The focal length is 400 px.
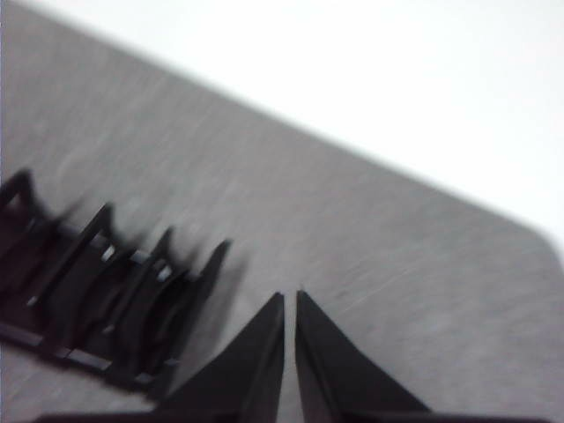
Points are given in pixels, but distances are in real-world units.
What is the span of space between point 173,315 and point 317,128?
411 mm

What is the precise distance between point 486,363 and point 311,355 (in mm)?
454

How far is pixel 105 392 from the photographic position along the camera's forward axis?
31.9 cm

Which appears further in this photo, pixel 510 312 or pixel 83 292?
pixel 510 312

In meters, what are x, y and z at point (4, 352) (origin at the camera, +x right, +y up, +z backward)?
(-0.224, -0.112, -0.313)

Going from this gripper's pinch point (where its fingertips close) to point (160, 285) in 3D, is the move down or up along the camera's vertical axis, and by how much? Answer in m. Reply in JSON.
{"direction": "down", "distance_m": 0.039}

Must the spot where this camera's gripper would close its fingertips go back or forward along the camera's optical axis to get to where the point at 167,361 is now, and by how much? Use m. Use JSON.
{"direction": "forward", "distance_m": 0.153}

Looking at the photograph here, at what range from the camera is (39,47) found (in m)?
0.57

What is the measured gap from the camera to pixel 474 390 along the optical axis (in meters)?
0.43

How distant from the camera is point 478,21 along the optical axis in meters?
0.51

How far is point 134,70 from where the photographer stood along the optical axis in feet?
1.99

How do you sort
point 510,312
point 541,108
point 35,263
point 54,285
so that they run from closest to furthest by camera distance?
point 54,285 < point 35,263 < point 510,312 < point 541,108

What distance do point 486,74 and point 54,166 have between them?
0.56 metres

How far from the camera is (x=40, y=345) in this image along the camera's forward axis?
0.31 metres

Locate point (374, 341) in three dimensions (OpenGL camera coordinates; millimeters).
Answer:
(92, -142, -430)

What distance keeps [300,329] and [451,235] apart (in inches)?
21.91

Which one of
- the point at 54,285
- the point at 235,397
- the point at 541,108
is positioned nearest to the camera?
the point at 235,397

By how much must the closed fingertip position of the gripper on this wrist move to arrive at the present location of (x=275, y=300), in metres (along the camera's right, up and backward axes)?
(-0.005, 0.001, -0.003)

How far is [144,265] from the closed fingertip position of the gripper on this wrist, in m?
0.23

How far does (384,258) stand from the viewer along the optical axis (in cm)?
51.9

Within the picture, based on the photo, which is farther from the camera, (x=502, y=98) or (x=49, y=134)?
(x=502, y=98)

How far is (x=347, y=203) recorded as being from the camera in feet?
1.88

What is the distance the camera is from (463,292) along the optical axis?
0.53 metres

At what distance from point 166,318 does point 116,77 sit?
39.4 cm

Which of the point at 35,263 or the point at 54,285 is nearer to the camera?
the point at 54,285

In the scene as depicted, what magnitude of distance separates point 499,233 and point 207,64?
0.54 m

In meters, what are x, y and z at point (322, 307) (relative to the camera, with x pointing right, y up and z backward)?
(0.037, -0.107, -0.438)
